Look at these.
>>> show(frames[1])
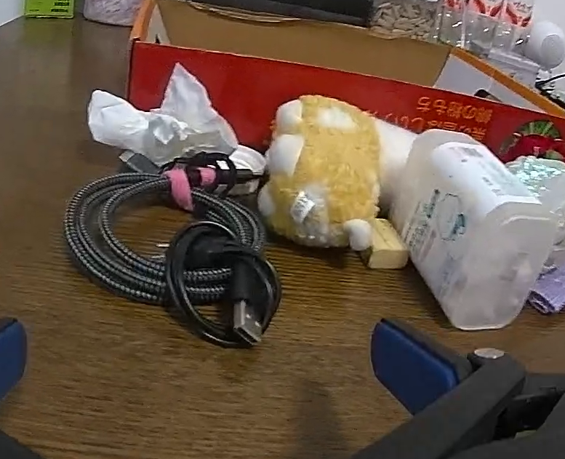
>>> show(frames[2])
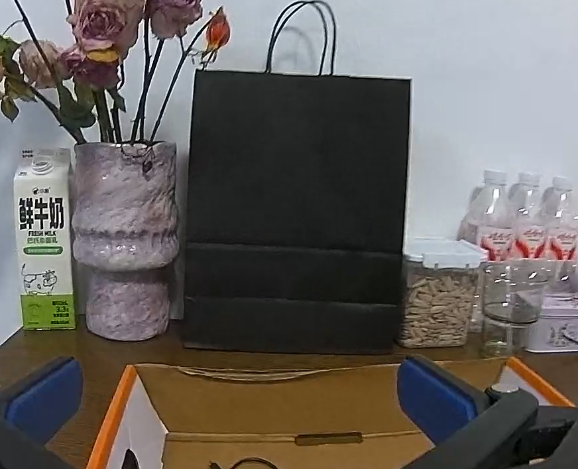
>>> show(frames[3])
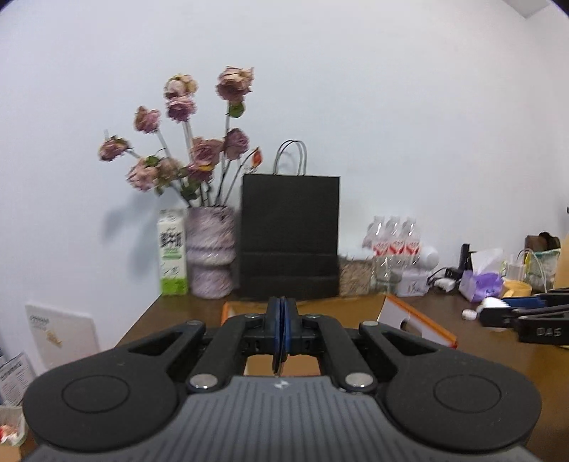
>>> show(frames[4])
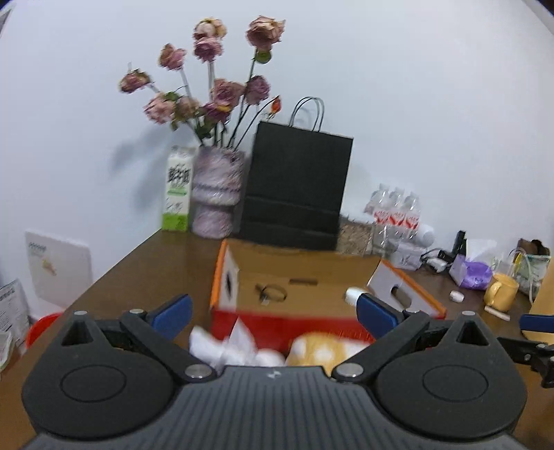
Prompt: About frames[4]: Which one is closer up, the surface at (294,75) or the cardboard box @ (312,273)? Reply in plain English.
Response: The cardboard box @ (312,273), by the look of it.

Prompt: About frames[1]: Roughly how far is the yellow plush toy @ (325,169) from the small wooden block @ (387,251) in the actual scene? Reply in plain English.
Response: Estimated: 5.4 cm.

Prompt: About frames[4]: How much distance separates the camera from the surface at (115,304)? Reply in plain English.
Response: It's 32.3 cm away.

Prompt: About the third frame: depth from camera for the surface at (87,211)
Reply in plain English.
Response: Looks like 72.1 cm.

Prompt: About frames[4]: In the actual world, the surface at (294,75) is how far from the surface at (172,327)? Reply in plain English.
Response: 77.3 cm or so.

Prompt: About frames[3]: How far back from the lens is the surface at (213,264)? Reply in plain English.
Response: Somewhere near 65.8 cm.

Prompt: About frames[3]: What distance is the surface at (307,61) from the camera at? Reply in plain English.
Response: 72.3 cm.

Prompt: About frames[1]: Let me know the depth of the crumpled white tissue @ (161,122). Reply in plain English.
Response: That's 27.8 cm.

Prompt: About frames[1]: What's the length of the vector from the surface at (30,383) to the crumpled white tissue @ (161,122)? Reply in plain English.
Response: My estimate is 16.0 cm.

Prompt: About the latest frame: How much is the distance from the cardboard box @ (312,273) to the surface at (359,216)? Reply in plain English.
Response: Around 28.9 cm, point to point.

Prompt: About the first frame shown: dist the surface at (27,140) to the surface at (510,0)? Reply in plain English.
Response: The distance is about 77.6 cm.

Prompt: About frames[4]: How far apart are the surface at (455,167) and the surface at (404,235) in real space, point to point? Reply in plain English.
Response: 35.5 cm

